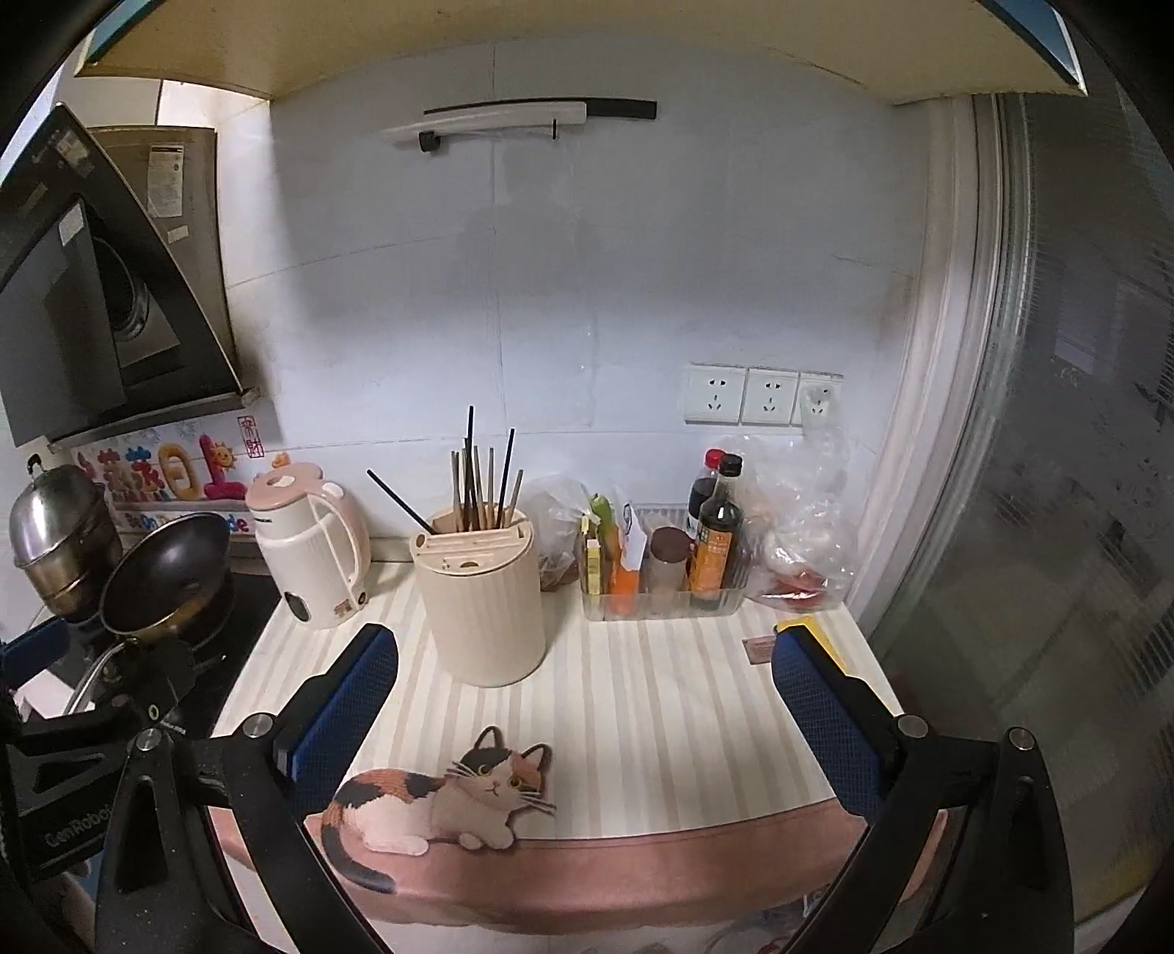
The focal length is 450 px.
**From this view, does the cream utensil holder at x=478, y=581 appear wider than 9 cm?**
Yes

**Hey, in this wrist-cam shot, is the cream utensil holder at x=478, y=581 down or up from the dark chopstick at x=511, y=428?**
Down

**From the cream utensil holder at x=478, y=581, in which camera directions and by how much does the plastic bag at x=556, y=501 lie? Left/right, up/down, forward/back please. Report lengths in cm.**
Right: 7.0 cm; up: 8.4 cm; forward: 20.6 cm

